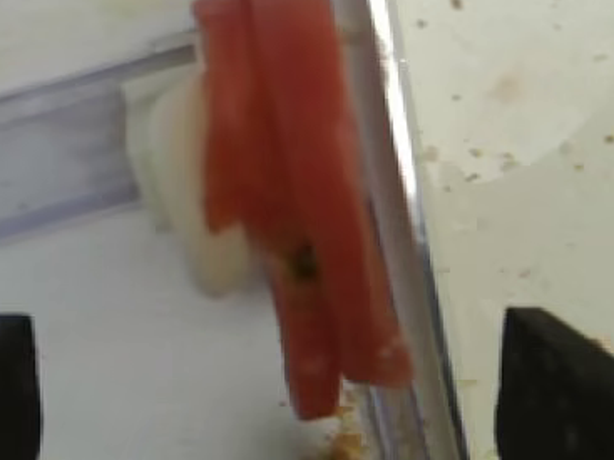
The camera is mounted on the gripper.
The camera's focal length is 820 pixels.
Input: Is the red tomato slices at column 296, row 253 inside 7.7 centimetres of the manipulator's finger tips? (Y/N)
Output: Y
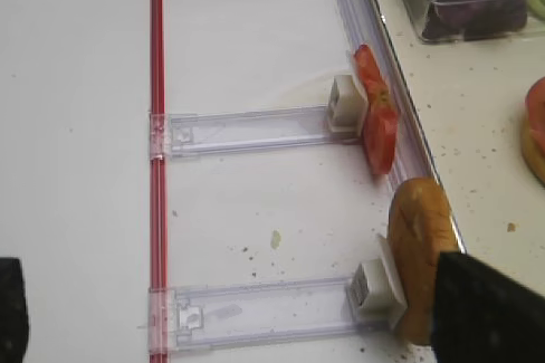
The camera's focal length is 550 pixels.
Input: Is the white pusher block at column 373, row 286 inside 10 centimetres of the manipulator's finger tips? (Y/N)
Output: N
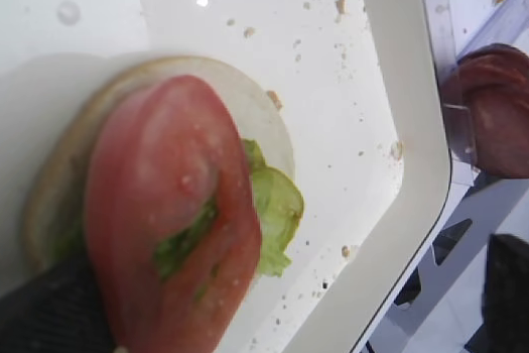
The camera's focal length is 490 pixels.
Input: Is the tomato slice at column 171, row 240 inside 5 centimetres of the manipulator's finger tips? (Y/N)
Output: Y
